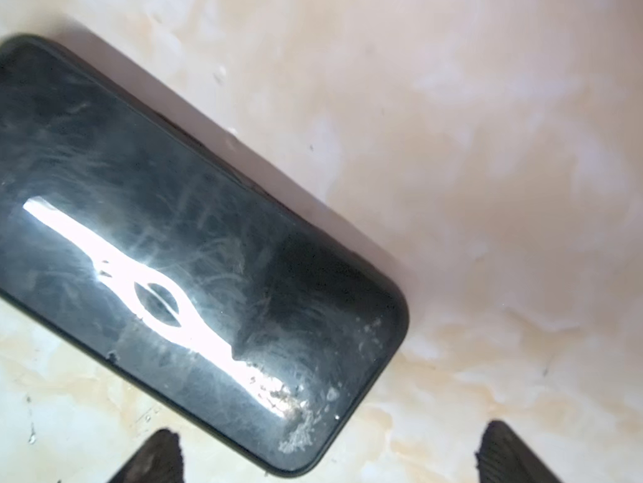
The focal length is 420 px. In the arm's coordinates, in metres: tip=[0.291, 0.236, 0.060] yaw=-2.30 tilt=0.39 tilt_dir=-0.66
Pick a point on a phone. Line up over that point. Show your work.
Phone: pixel (86, 210)
Spot straight below the gripper: (327, 360)
Gap right in the picture ≈ -0.076 m
Gap up in the picture ≈ 0.046 m
Picture right, in the arm's axes = (cos(yaw), sin(yaw)) = (cos(-2.30), sin(-2.30)) = (-0.666, -0.746)
Picture up, in the arm's axes = (-sin(yaw), cos(yaw)) = (0.746, -0.666)
Move = gap right × picture right + gap up × picture up = -0.076 × (-0.666, -0.746) + 0.046 × (0.746, -0.666) = (0.085, 0.026) m
Goal = tip + move = (0.291, 0.236) + (0.085, 0.026) = (0.376, 0.262) m
Distance to move = √(0.085² + 0.026²) = 0.089 m
Lined up before moving (within 0.02 m)? 0.089 ≥ 0.02, so no
